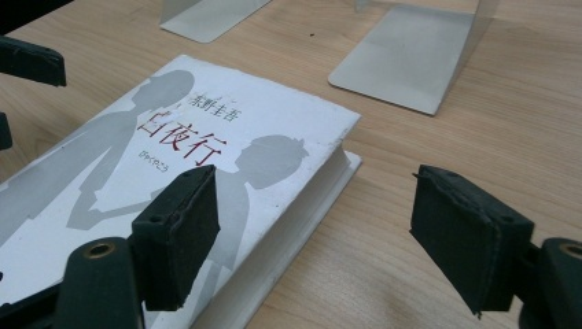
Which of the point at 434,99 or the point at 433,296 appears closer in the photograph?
the point at 433,296

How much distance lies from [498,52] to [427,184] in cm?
19.7

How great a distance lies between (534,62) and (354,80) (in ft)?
0.406

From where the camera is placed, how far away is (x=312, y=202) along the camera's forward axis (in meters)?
0.159

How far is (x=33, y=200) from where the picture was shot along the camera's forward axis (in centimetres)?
14.6

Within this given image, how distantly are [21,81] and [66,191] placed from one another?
0.879 ft

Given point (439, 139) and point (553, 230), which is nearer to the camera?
point (553, 230)

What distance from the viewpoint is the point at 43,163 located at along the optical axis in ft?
0.538

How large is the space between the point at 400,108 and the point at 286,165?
108 mm

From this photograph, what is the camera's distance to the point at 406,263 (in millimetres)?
141

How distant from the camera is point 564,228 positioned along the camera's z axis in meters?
0.138

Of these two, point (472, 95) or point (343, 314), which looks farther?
point (472, 95)

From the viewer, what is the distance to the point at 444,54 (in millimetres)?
225

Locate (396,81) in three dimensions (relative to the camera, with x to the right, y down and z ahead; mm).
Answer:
(76, -60, 216)

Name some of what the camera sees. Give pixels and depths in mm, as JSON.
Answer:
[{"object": "book", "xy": [199, 137], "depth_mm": 154}]

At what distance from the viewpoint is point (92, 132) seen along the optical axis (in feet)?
0.574

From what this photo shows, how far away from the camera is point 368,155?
0.598 ft

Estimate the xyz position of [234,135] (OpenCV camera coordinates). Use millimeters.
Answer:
(-28, -15, 150)
